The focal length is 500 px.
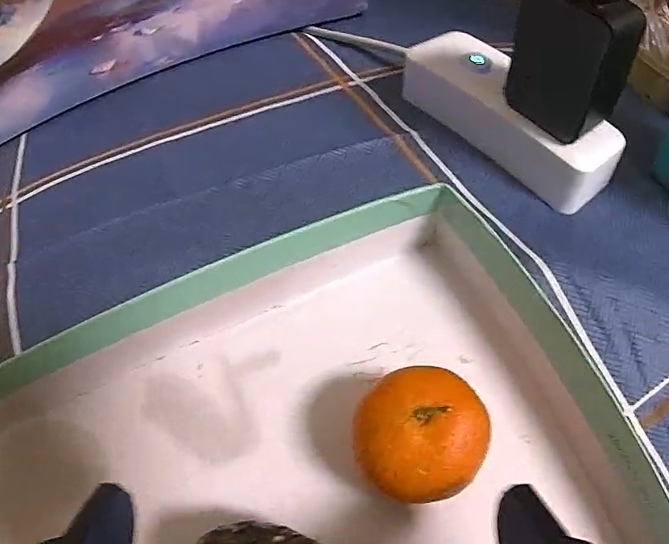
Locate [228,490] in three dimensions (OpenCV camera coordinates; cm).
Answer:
(-3.3, 6.7, 13.9)

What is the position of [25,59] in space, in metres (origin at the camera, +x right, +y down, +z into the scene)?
(-0.185, -0.141, 0.243)

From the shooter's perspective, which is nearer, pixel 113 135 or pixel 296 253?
pixel 296 253

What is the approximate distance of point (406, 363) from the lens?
0.534ft

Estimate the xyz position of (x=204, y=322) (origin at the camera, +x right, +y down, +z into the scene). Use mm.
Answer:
(-45, 17, 167)

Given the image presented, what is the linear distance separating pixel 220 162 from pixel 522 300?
0.496 feet

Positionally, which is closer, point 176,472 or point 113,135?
point 176,472

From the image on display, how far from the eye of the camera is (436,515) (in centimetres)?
13.3

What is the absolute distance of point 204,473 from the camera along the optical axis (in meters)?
0.143

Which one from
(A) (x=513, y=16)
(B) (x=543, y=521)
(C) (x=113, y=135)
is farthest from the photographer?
(A) (x=513, y=16)

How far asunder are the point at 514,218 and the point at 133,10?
24.9 centimetres

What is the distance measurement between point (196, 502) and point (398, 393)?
0.072 m

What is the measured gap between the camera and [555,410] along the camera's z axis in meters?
0.147

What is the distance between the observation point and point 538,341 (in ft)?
0.493

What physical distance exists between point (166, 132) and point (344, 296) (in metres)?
0.144

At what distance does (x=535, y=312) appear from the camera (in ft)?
0.488

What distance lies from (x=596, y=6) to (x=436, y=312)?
0.135m

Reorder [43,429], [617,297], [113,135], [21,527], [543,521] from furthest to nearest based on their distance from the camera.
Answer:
1. [113,135]
2. [617,297]
3. [43,429]
4. [21,527]
5. [543,521]

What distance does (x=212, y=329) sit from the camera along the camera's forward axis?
0.559 feet

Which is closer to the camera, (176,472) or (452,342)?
(176,472)

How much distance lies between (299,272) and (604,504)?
0.130 metres

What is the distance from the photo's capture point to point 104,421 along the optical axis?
153mm

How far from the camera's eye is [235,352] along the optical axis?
0.167m
